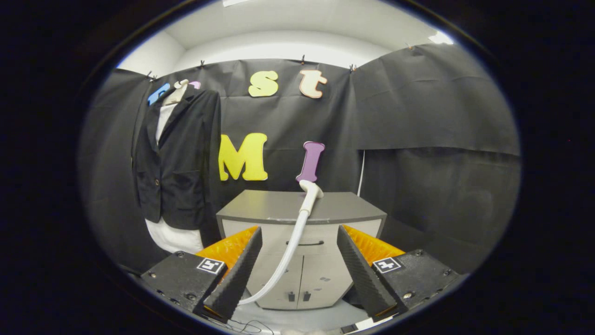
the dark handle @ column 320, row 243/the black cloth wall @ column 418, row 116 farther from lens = black cloth wall
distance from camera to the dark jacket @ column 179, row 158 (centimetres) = 39
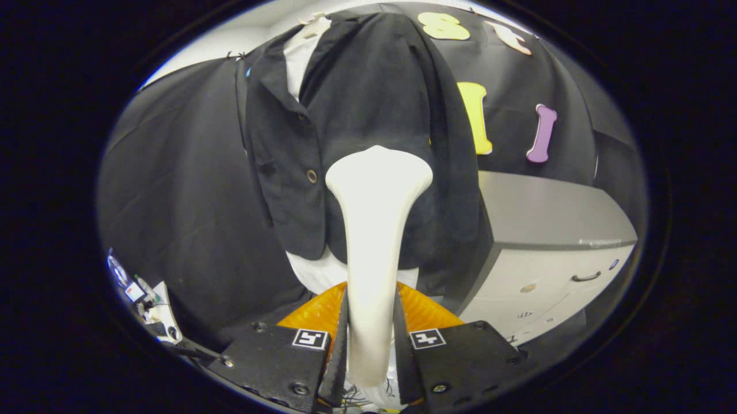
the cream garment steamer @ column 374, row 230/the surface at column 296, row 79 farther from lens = surface at column 296, row 79
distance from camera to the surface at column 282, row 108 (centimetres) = 25
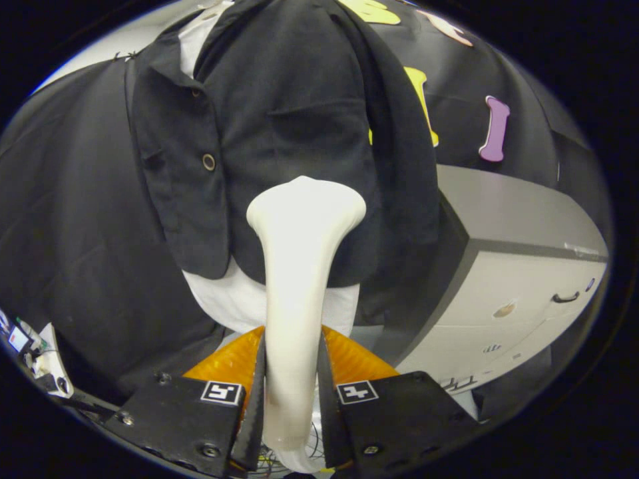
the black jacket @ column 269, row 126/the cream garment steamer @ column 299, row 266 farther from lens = black jacket
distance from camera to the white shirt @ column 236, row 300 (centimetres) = 33
